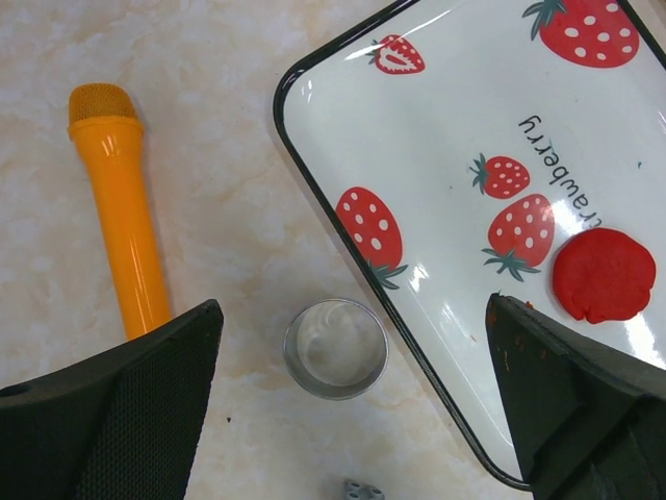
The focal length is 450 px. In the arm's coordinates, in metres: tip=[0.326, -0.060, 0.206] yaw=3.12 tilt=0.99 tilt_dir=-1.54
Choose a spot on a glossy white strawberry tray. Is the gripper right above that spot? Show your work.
Glossy white strawberry tray: pixel (494, 127)
Going straight down, the gripper lands at: (380, 305)
Error right in the picture ≈ 0.087 m
Error up in the picture ≈ 0.132 m
Picture right, in the arm's axes = (cos(yaw), sin(yaw)) = (cos(3.12), sin(3.12)) = (-1.000, 0.022)
Picture up, in the arm's axes = (-sin(yaw), cos(yaw)) = (-0.022, -1.000)
Move = error right × picture right + error up × picture up = 0.087 × (-1.000, 0.022) + 0.132 × (-0.022, -1.000) = (-0.090, -0.130) m
Target = tip + move = (0.326, -0.060) + (-0.090, -0.130) = (0.236, -0.190) m
Distance to move = √((-0.090)² + (-0.130)²) = 0.158 m
Lined up (within 0.02 m)? 0.158 ≥ 0.02, so no
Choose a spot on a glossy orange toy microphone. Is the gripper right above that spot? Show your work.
Glossy orange toy microphone: pixel (105, 130)
Going straight down, the gripper lands at: (380, 305)
Error right in the picture ≈ -0.188 m
Error up in the picture ≈ 0.120 m
Picture right, in the arm's axes = (cos(yaw), sin(yaw)) = (cos(3.12), sin(3.12)) = (-1.000, 0.022)
Picture up, in the arm's axes = (-sin(yaw), cos(yaw)) = (-0.022, -1.000)
Move = error right × picture right + error up × picture up = -0.188 × (-1.000, 0.022) + 0.120 × (-0.022, -1.000) = (0.185, -0.124) m
Target = tip + move = (0.326, -0.060) + (0.185, -0.124) = (0.511, -0.184) m
Distance to move = √(0.185² + (-0.124)²) = 0.223 m
Lined up (within 0.02 m)? 0.223 ≥ 0.02, so no
